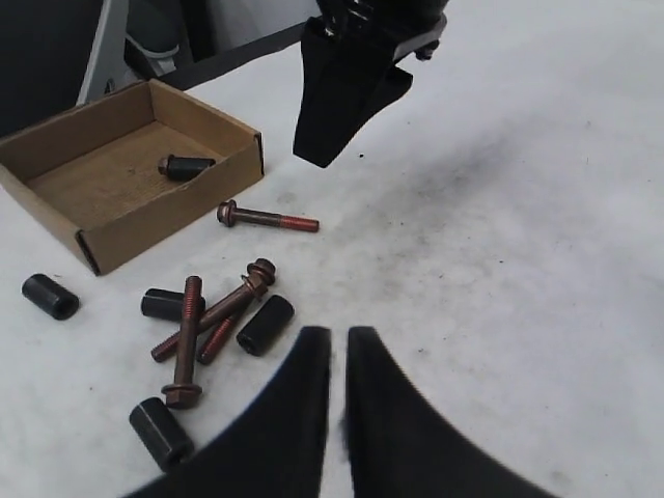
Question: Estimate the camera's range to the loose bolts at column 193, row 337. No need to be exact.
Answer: 11 inches.

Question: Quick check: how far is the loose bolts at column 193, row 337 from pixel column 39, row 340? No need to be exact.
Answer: 4 inches.

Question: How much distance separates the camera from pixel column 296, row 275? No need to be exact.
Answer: 13 inches.

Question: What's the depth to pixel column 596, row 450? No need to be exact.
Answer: 10 inches.

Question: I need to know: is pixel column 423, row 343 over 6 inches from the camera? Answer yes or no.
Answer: Yes.

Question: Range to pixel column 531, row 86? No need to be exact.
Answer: 20 inches.

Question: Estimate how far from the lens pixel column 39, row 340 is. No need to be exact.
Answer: 12 inches.

